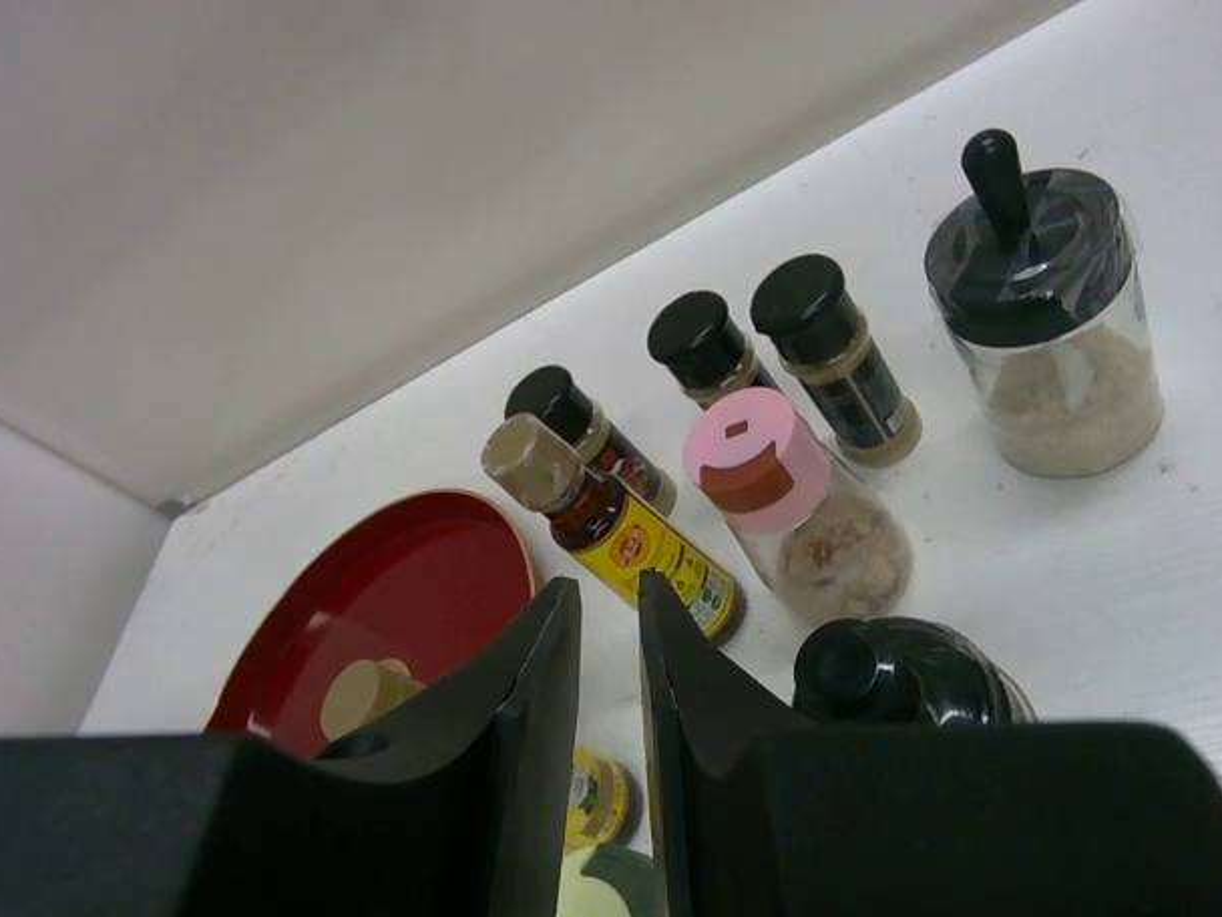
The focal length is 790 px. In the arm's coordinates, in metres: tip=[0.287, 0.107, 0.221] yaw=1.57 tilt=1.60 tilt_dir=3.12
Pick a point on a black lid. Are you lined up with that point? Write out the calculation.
Black lid: at (802, 306)
Going straight down, the gripper lands at: (950, 865)
Gap right in the image: about 0.025 m, after correcting for the viewing angle (in raw pixels, the point is left of the landing spot)
Gap up in the image: about 0.178 m
Image right, in the arm's axes = (cos(yaw), sin(yaw)) = (cos(1.57), sin(1.57)) = (0.001, 1.000)
Image up, in the arm's axes = (-sin(yaw), cos(yaw)) = (-1.000, 0.001)
Move = gap right * image right + gap up * image up = 0.025 * (0.001, 1.000) + 0.178 * (-1.000, 0.001) = (-0.178, 0.025) m
New position = tip + move = (0.287, 0.107) + (-0.178, 0.025) = (0.109, 0.132) m
Length of the move = sqrt((-0.178)^2 + 0.025^2) = 0.180 m
Lined up (within 0.02 m)? 0.180 >= 0.02, so no
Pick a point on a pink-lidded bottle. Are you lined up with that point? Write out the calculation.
Pink-lidded bottle: at (817, 533)
Going straight down, the gripper lands at: (950, 865)
Gap right in the image: about -0.002 m
Gap up in the image: about 0.105 m
Image right, in the arm's axes = (cos(yaw), sin(yaw)) = (cos(1.57), sin(1.57)) = (0.001, 1.000)
Image up, in the arm's axes = (-sin(yaw), cos(yaw)) = (-1.000, 0.001)
Move = gap right * image right + gap up * image up = -0.002 * (0.001, 1.000) + 0.105 * (-1.000, 0.001) = (-0.105, -0.002) m
New position = tip + move = (0.287, 0.107) + (-0.105, -0.002) = (0.182, 0.105) m
Length of the move = sqrt((-0.105)^2 + (-0.002)^2) = 0.105 m
Lined up (within 0.02 m)? 0.105 >= 0.02, so no
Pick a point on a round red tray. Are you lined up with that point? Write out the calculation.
Round red tray: at (419, 588)
Going straight down, the gripper lands at: (950, 865)
Gap right in the image: about -0.297 m
Gap up in the image: about 0.226 m
Image right, in the arm's axes = (cos(yaw), sin(yaw)) = (cos(1.57), sin(1.57)) = (0.001, 1.000)
Image up, in the arm's axes = (-sin(yaw), cos(yaw)) = (-1.000, 0.001)
Move = gap right * image right + gap up * image up = -0.297 * (0.001, 1.000) + 0.226 * (-1.000, 0.001) = (-0.226, -0.297) m
New position = tip + move = (0.287, 0.107) + (-0.226, -0.297) = (0.061, -0.190) m
Length of the move = sqrt((-0.226)^2 + (-0.297)^2) = 0.373 m
Lined up (within 0.02 m)? 0.373 >= 0.02, so no
